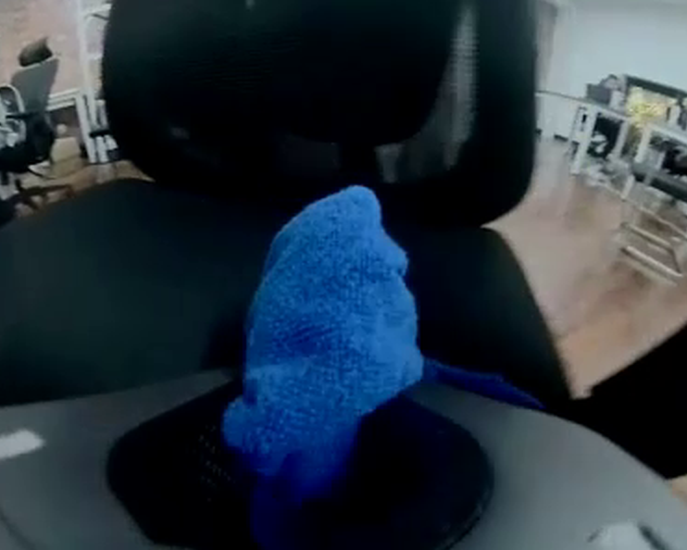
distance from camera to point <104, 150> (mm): 1746
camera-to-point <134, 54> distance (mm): 186
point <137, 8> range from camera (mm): 156
